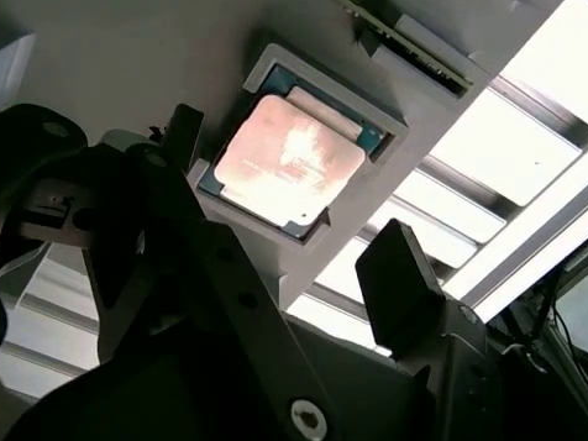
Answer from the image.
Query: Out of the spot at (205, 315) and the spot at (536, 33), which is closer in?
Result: the spot at (205, 315)
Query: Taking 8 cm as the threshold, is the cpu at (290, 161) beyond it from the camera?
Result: yes
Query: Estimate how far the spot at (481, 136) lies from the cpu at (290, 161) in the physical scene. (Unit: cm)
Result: 7.7 cm
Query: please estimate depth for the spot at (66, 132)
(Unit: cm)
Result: 9.7 cm
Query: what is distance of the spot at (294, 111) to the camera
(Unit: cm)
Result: 16.2 cm
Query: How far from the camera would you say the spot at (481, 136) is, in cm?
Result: 19.3 cm
